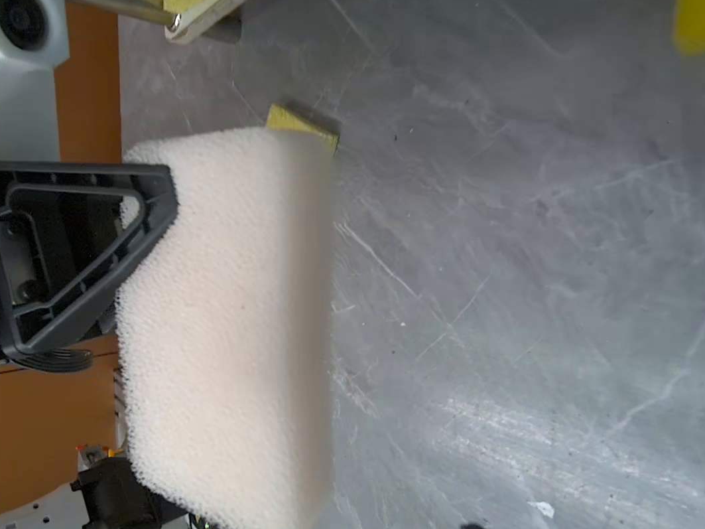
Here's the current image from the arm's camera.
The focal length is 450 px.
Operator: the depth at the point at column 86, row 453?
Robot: 0.624 meters.
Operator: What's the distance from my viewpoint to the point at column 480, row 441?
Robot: 0.286 meters.
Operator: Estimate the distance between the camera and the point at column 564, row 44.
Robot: 0.252 meters.
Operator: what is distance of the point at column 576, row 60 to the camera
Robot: 0.248 meters.
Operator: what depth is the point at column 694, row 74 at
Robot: 0.220 meters.
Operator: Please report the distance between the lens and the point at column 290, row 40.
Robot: 0.388 meters.
